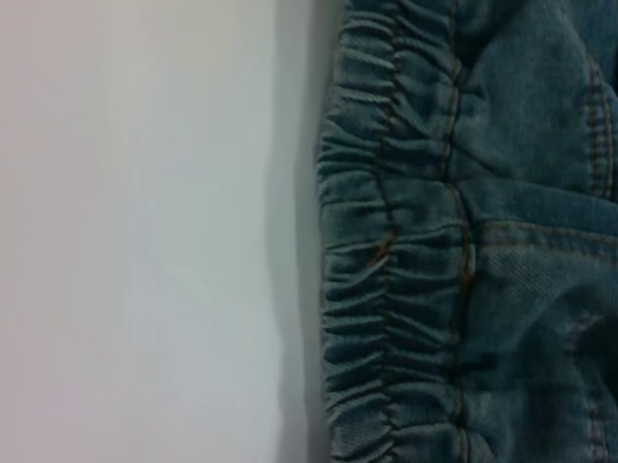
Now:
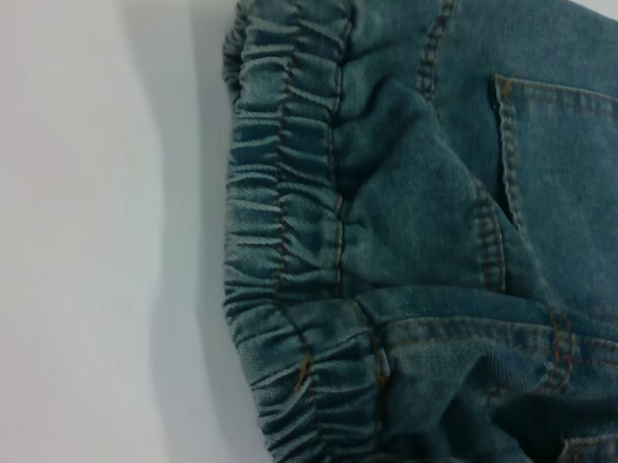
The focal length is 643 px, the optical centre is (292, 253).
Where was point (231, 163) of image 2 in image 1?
[347, 7]
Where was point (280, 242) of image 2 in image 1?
[389, 102]
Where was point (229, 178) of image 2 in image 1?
[343, 23]
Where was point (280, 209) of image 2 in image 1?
[393, 66]
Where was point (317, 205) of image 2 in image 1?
[434, 67]
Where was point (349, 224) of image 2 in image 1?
[466, 93]
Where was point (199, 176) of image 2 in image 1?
[308, 23]
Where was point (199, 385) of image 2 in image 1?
[297, 244]
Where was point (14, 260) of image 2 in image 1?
[118, 85]
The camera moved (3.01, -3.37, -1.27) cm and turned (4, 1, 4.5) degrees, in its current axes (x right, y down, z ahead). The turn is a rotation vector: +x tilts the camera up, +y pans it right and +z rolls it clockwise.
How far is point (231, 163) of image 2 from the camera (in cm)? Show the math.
Same point in image 1: (347, 7)
Lens distortion: small
Corrected for the turn = (347, 7) rotated by (-4, -1, -4.5) degrees = (317, 54)
Shift in y = 54 − 163 = -109 px
Pixels from centre = 54 − 253 = -199 px
Depth = (focal length × move down − pixels from centre × move ahead) ÷ shift = (643 × (-3.37) − (-199) × (-1.27)) ÷ (-109) = (-2166.91 − 252.73) ÷ (-109) = -2419.64 ÷ (-109) = 22.2 cm
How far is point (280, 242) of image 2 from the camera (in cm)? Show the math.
Same point in image 1: (389, 102)
Lens distortion: small
Corrected for the turn = (389, 102) rotated by (-4, -1, -4.5) degrees = (366, 142)
Shift in y = 142 − 242 = -100 px
Pixels from centre = 142 − 253 = -111 px
Depth = (focal length × move down − pixels from centre × move ahead) ÷ shift = (643 × (-3.37) − (-111) × (-1.27)) ÷ (-100) = (-2166.91 − 140.97) ÷ (-100) = -2307.88 ÷ (-100) = 23.1 cm
